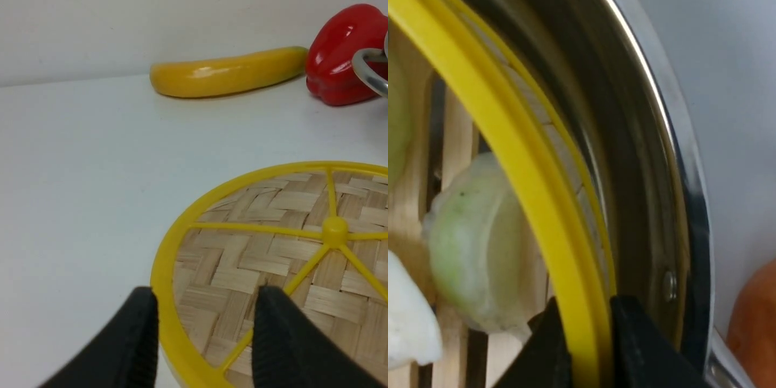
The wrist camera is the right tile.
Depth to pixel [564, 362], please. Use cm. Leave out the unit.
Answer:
8.6
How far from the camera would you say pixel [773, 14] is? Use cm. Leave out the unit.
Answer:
20.3
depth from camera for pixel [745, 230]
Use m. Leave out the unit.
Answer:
0.204
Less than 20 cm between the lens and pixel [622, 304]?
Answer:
yes
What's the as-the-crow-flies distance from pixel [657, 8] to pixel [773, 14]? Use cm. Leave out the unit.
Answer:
4.5
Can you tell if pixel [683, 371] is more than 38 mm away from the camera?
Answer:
yes
